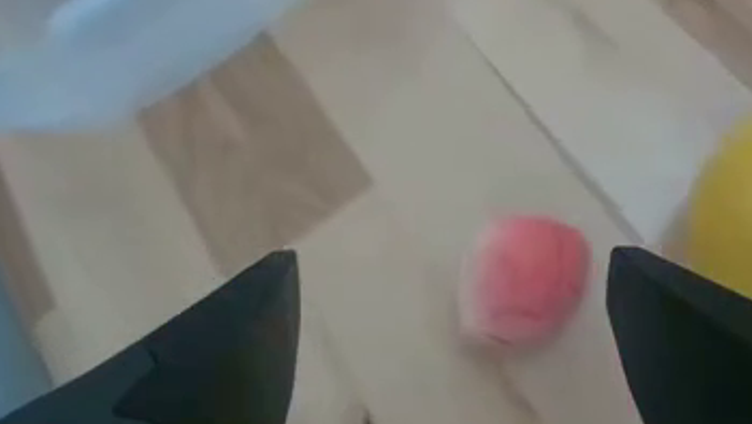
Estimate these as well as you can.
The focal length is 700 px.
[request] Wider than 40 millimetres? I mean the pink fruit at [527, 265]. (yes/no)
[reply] no
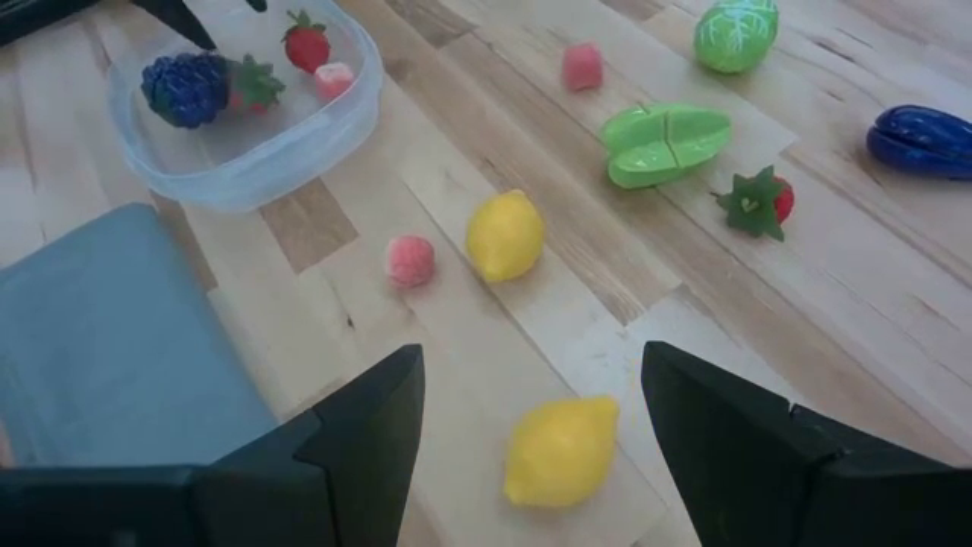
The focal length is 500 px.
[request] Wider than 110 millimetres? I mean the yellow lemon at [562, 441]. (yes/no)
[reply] no
